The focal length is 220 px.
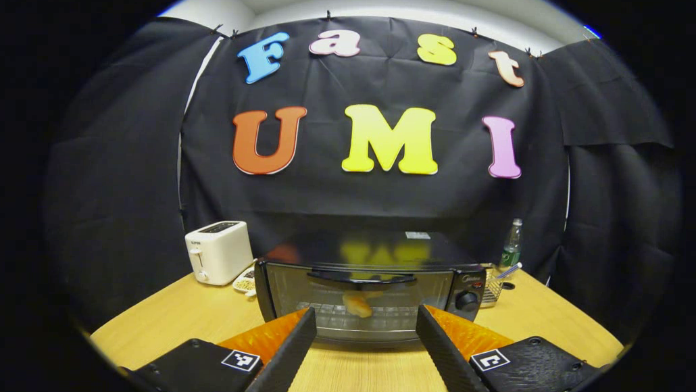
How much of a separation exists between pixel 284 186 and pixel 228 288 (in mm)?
405

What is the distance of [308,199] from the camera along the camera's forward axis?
69.4 cm

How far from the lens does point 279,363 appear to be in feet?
0.214

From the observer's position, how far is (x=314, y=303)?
0.247 meters

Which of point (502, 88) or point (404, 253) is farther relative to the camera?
point (502, 88)

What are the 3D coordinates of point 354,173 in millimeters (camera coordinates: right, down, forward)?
(20, -82, 683)

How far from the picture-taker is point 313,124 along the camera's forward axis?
0.695 m

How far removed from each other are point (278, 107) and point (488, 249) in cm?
97.0

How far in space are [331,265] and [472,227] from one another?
601 mm

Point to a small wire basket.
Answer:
(492,292)

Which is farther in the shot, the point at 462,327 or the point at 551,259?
the point at 551,259

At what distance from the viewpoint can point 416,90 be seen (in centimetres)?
68.0

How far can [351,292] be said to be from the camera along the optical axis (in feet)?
0.788

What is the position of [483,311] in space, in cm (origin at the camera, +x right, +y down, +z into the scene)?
(28.5, 27.3, 32.8)

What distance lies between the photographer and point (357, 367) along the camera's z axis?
219 millimetres

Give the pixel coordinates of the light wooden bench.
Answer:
(359,388)

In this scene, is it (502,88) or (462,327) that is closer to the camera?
(462,327)

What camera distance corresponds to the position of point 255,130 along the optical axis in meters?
0.706

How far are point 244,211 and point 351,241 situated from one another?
51.7cm
